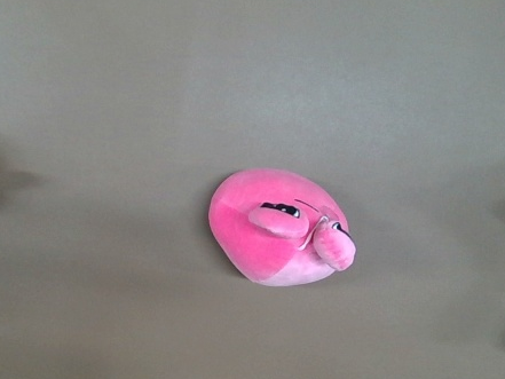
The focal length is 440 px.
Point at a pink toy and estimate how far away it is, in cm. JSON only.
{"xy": [277, 224], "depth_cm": 46.5}
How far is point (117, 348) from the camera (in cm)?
71.6
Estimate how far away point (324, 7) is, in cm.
60.4
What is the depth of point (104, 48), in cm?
63.5
